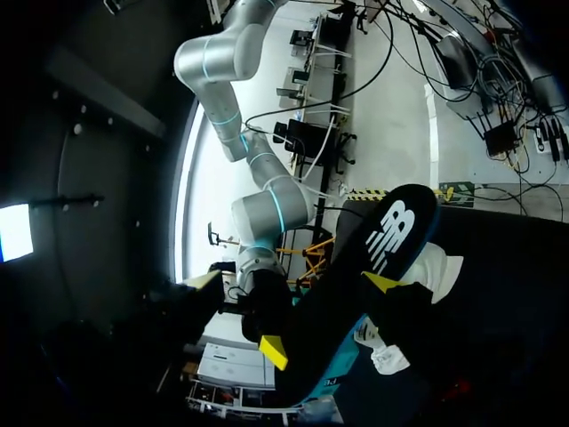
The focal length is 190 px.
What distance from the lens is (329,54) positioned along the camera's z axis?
2942 mm

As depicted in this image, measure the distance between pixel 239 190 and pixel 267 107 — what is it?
5.386ft

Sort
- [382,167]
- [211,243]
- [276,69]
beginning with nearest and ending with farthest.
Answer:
[382,167] < [211,243] < [276,69]

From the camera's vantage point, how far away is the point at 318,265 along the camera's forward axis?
2.713 metres

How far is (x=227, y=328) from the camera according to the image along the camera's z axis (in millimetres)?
3167

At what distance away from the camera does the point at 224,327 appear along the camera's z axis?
3.168m

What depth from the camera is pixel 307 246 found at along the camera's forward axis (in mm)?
3398

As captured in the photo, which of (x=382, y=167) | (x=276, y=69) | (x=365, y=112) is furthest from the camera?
(x=276, y=69)

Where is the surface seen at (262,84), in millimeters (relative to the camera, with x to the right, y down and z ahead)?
(-507, -2444, 3048)

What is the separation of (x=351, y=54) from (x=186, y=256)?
4.993m

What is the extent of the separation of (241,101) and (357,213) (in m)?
3.376

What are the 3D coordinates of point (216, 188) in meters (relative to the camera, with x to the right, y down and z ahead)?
(-1.255, -0.368, 3.080)

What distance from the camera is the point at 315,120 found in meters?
3.043

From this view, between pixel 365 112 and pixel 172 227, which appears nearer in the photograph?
pixel 365 112

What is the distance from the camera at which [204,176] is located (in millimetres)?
3039

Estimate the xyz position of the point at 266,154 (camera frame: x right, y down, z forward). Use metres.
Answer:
(-0.065, -0.160, 0.526)

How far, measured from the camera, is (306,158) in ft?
8.792

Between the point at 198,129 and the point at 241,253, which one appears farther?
the point at 198,129

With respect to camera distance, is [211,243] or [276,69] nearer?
[211,243]

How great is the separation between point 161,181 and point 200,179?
0.743 metres

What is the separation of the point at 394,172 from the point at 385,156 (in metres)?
0.257

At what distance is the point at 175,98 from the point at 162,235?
2554 mm

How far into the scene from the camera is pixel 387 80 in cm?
156.2
